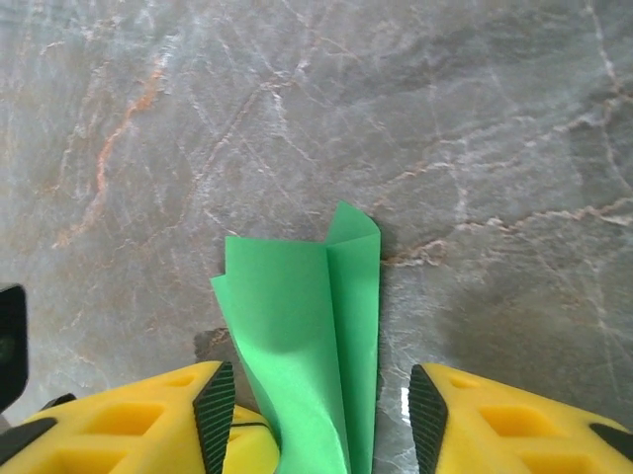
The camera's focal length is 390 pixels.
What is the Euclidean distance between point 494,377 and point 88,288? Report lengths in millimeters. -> 232 millimeters
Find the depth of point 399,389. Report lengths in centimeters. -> 11.1 centimeters
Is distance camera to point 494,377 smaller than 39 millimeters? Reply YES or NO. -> NO
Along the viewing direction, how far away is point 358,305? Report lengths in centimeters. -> 11.2 centimeters
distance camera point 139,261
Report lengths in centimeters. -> 18.9 centimeters
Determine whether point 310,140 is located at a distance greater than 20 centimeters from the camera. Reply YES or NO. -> NO
